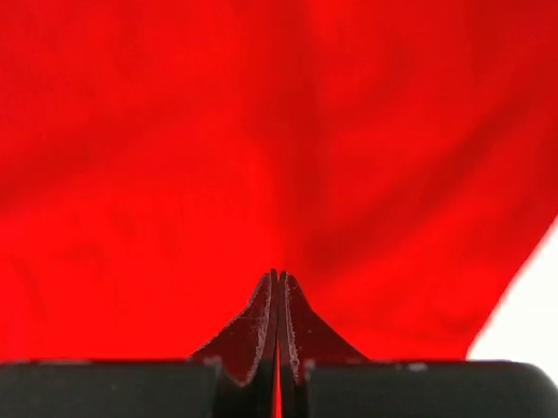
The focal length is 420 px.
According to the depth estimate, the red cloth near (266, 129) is 14.8 cm from the camera.
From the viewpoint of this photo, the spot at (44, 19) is 13.8 cm away.
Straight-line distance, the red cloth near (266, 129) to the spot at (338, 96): 2.7 cm.
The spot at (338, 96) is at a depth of 14.4 cm.
